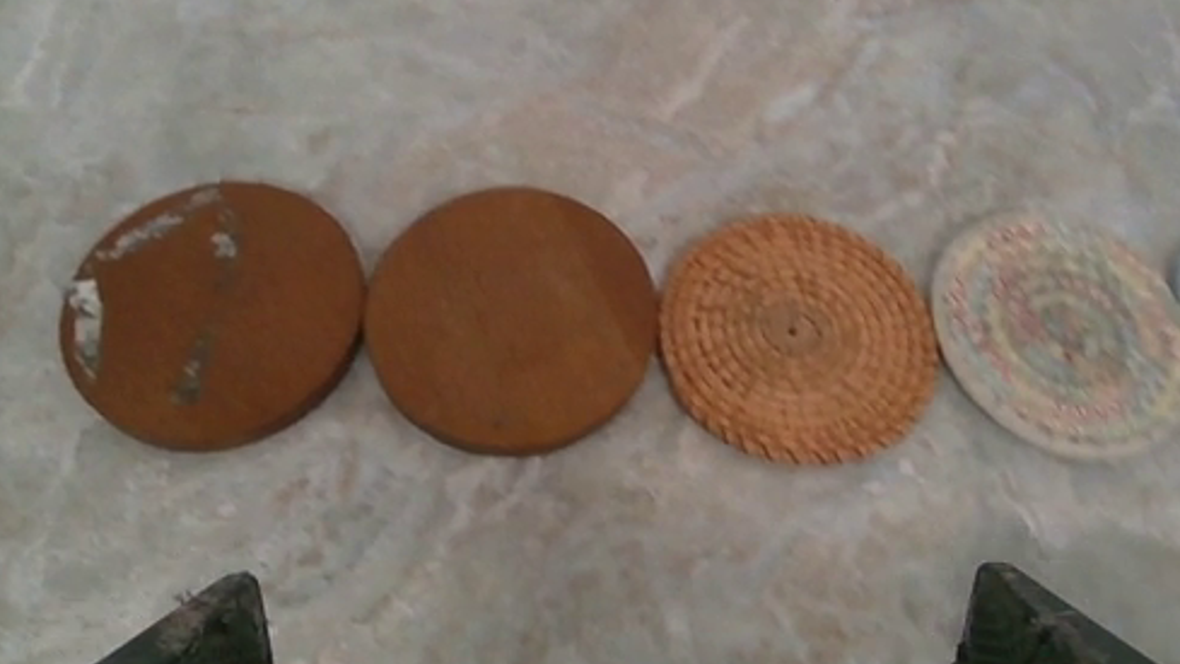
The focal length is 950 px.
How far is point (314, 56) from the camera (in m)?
0.43
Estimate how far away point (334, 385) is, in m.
0.34
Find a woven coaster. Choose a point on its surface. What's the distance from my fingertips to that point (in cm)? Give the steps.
Where the fingertips would meet: at (616, 620), depth ≈ 9.6 cm
Woven coaster: at (1065, 336), depth ≈ 36.4 cm
Ahead = object depth - fingertip depth = 36.4 - 9.6 = 26.8 cm
Right of the fingertips ≈ 17.8 cm
Down from the fingertips ≈ -1.6 cm
Total distance = sqrt(ahead^2 + right^2 + down^2) = sqrt(26.8^2 + 17.8^2 + (-1.6)^2) = 32.2 cm
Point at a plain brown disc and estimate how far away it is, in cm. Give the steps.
Position in the image: (512, 300)
Edges: (365, 321), (655, 321)
Span in the image = 655 - 365 = 290 px
Real span ≈ 10.7 cm
Distance from the camera = focal length * real span / span in the image = 950 * 10.7 / 290 = 35.1 cm
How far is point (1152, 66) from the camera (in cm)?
45.0
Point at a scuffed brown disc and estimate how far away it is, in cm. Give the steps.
Position in the image: (211, 312)
Edges: (70, 374), (359, 259)
Span in the image = sqrt((359 - 70)^2 + (374 - 259)^2) = 311 px
Real span ≈ 10.8 cm
Distance from the camera = focal length * real span / span in the image = 950 * 10.8 / 311 = 33.0 cm
